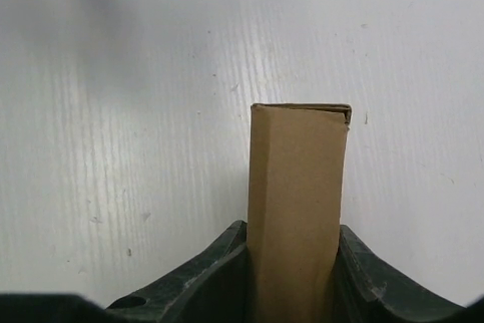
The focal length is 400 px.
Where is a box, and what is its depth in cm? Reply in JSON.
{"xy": [297, 187], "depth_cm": 11.0}
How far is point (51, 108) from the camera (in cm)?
22.6
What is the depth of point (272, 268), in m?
0.11
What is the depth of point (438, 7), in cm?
27.4
